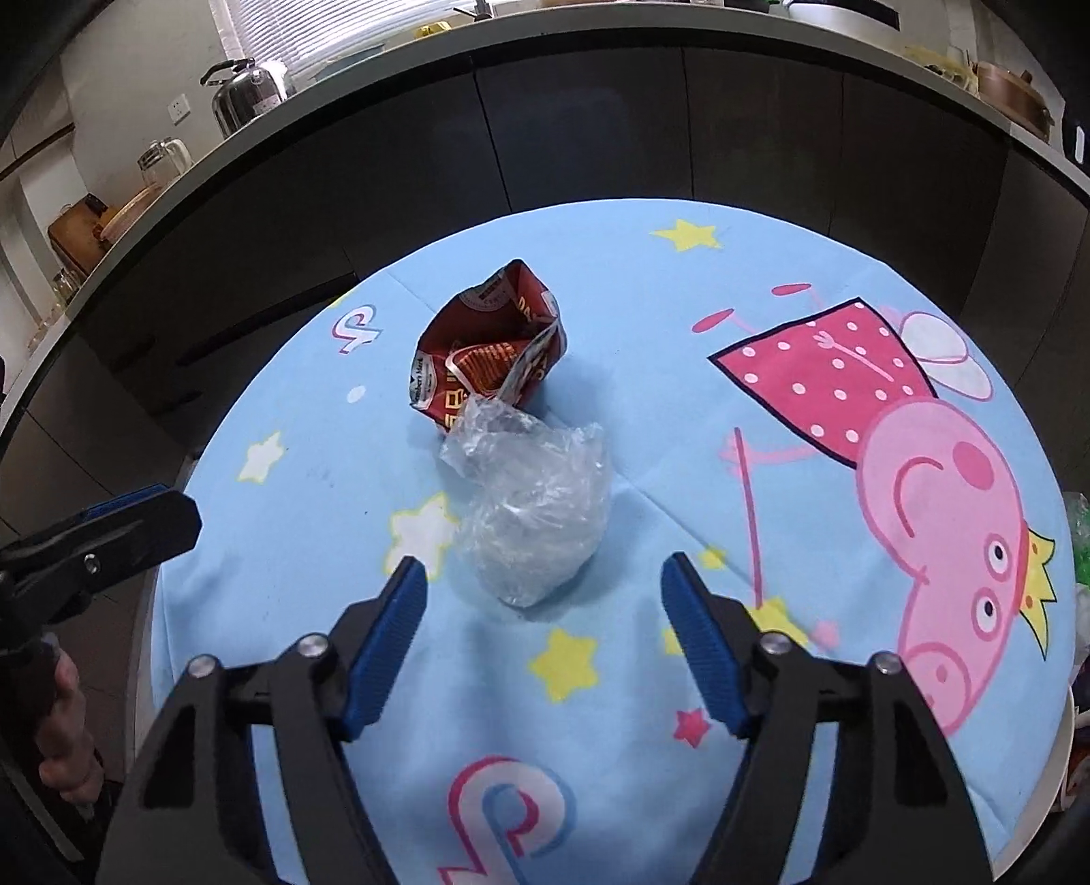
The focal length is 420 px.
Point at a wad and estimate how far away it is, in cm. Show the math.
Position in the image: (535, 515)
Edges: (515, 408), (551, 594)
Apparent span = √((551 - 515)² + (594 - 408)²) = 189 px
Real span ≈ 6.1 cm
Depth = focal length · real span / apparent span = 420 · 6.1 / 189 = 13.6 cm
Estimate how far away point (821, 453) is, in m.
0.15
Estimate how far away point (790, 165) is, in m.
0.56
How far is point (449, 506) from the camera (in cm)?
17.0
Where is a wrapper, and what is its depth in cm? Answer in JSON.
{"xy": [488, 351], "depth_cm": 18.1}
